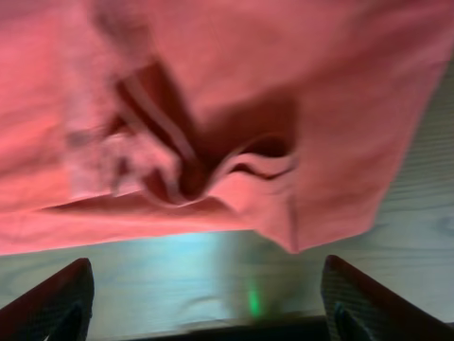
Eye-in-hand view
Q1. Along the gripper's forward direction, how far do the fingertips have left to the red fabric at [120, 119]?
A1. ~3.1 in

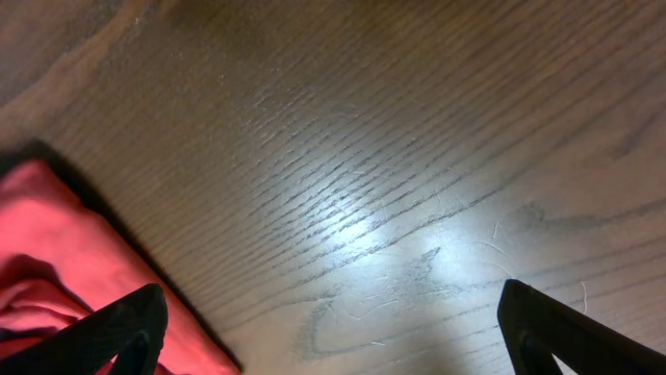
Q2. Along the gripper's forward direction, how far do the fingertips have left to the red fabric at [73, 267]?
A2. ~3.9 in

